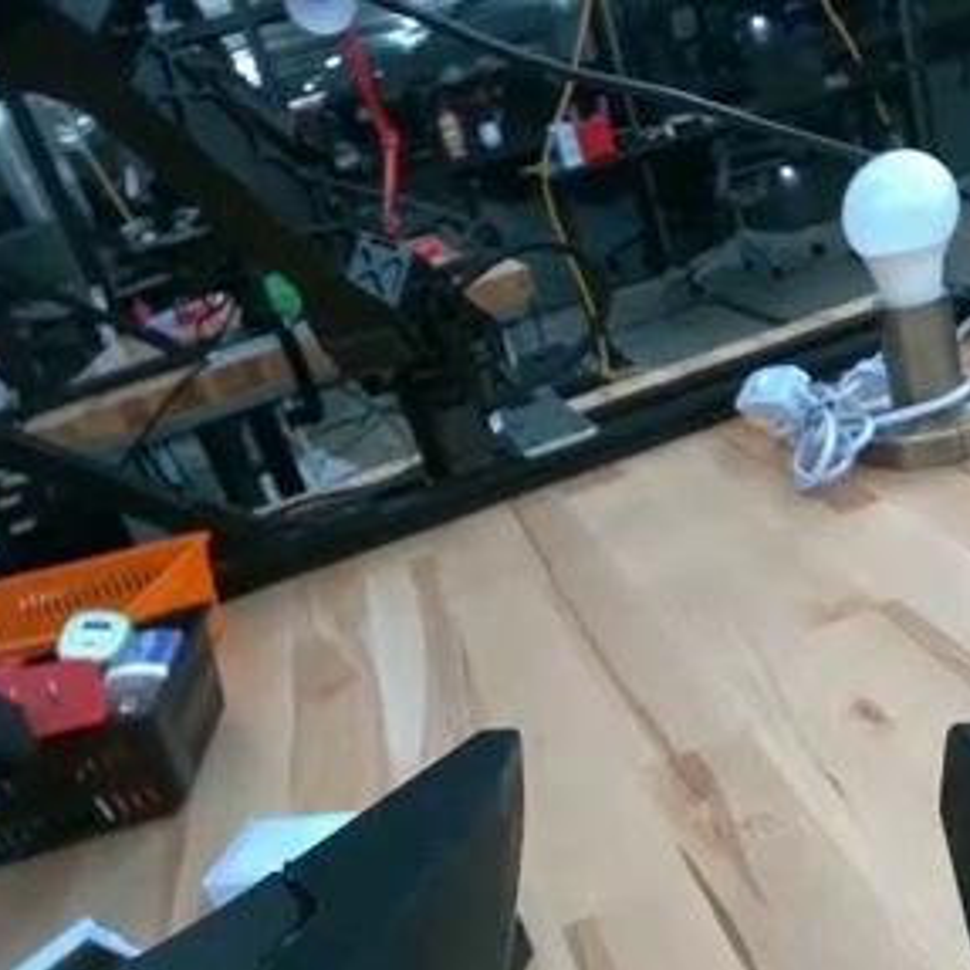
Would you mind estimating how wide the white bulb at (904, 190) is? [m]
=> 0.058
I'd like the distance from the camera to the orange tray at (153, 593). [m]
=> 0.555
Between the white bulb at (904, 190) and the orange tray at (153, 593), how far is it? [m]
=> 0.437
